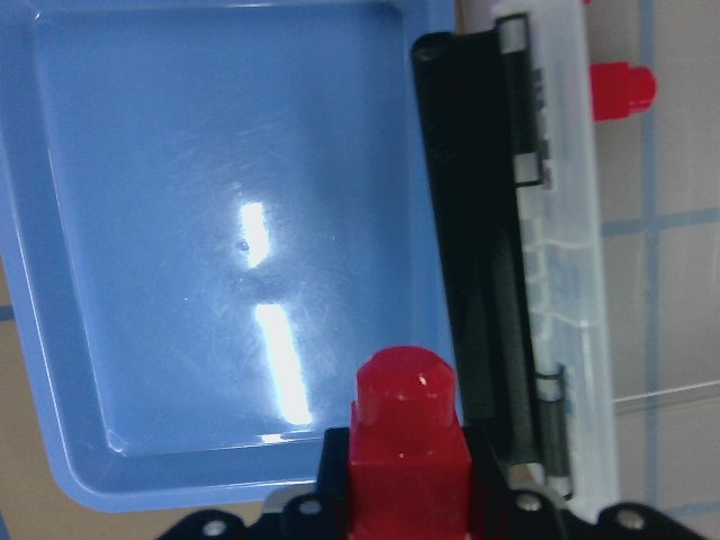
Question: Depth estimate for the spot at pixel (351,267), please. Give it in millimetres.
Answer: 344 millimetres

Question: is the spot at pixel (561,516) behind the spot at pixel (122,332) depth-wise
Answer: No

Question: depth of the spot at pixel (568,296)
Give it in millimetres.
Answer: 179 millimetres

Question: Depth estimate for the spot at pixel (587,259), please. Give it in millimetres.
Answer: 173 millimetres

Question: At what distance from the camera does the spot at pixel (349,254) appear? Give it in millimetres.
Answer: 342 millimetres

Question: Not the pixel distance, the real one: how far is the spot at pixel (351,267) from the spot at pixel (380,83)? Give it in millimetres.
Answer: 116 millimetres

